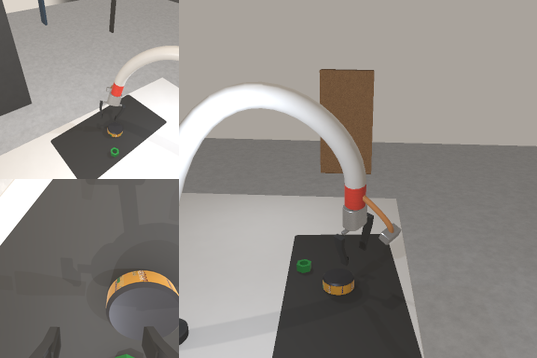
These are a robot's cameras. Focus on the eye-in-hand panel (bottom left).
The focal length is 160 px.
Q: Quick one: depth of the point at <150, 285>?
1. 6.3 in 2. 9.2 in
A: 1
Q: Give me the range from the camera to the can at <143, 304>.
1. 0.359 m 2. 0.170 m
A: 2
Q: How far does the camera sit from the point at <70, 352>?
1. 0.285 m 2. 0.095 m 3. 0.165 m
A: 1
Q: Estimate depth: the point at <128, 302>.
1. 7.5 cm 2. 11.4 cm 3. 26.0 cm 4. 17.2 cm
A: 4
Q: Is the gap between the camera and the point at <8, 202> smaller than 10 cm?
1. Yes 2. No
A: 2
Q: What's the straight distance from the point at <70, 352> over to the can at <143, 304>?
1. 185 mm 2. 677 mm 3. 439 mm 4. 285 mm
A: 1
